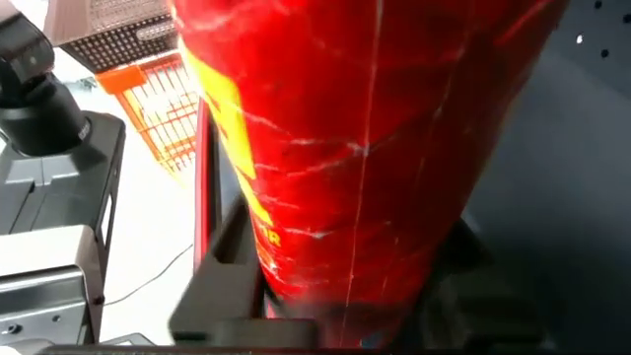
What's the z-distance of the spot at pixel <590, 296> from the camera? Report lengths in mm. Return JSON.
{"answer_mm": 158}
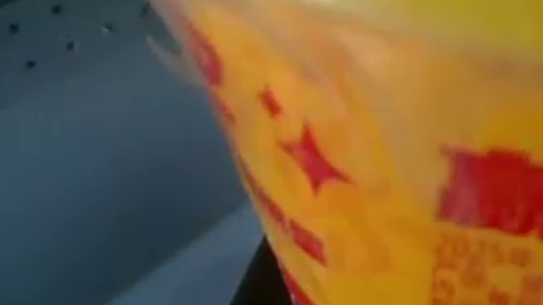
What's the z-distance of the spot at pixel <89, 85> from the camera? Report lengths in mm. Return JSON.
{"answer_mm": 390}
